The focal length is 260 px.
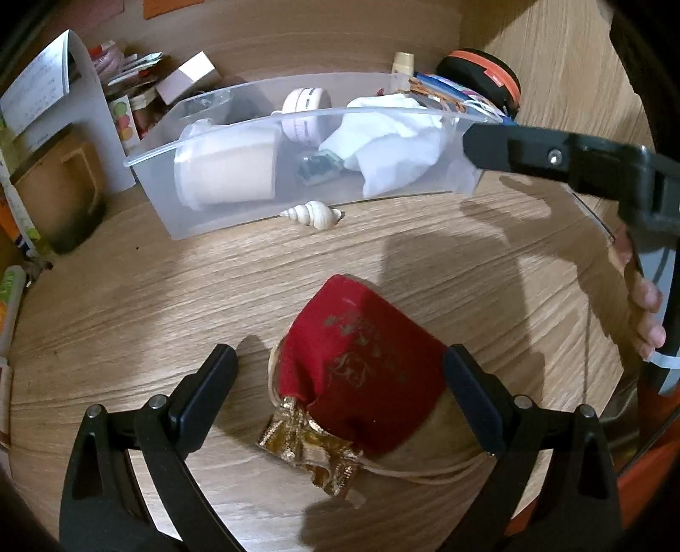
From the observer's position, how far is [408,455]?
8.7cm

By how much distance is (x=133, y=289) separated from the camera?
0.444ft

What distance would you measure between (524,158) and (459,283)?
9.1cm

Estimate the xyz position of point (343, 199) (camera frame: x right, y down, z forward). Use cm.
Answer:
(0.3, -5.3, 18.1)

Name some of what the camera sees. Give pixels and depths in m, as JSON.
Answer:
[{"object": "bin", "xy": [238, 216], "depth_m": 0.165}]

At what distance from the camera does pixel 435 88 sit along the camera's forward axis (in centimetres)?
19.2

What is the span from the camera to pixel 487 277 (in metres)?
0.147

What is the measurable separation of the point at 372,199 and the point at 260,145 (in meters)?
0.093

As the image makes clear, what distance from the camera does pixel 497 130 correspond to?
71 mm

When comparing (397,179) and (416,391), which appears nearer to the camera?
(416,391)

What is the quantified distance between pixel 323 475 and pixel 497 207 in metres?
0.233

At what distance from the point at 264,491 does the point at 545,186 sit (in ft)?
1.262

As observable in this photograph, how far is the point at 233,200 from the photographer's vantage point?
15.3cm

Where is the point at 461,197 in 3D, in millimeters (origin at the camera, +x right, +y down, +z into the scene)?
(105, -66, 201)

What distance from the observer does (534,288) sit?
0.142 metres

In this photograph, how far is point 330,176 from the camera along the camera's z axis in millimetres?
162

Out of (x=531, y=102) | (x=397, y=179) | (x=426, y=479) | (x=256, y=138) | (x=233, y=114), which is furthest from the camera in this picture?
(x=531, y=102)

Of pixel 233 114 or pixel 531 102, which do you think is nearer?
pixel 233 114
